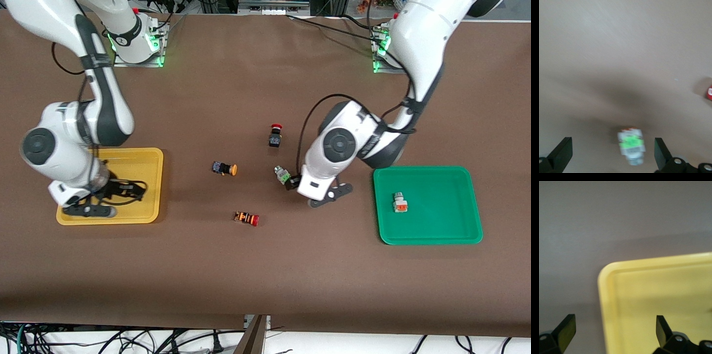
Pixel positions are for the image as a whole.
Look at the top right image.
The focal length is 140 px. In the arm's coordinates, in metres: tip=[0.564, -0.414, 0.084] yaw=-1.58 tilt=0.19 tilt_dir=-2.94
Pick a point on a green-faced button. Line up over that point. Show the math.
Green-faced button: at (630, 145)
Spot straight below the gripper: (614, 109)
Offset right in the image ≈ 0.027 m
Offset up in the image ≈ -0.063 m
Image right, in the arm's axes = (cos(yaw), sin(yaw)) = (cos(-1.58), sin(-1.58)) = (-0.009, -1.000)
Image up, in the arm's axes = (-sin(yaw), cos(yaw)) = (1.000, -0.009)
Move = offset right * image right + offset up * image up = 0.027 * (-0.009, -1.000) + (-0.063) * (1.000, -0.009) = (-0.063, -0.026) m
Goal = tip + move = (0.564, -0.414) + (-0.063, -0.026) = (0.501, -0.440) m
Length of the move = sqrt((-0.063)^2 + (-0.026)^2) = 0.068 m
Lined up before the move (within 0.02 m)? 0.068 >= 0.02, so no
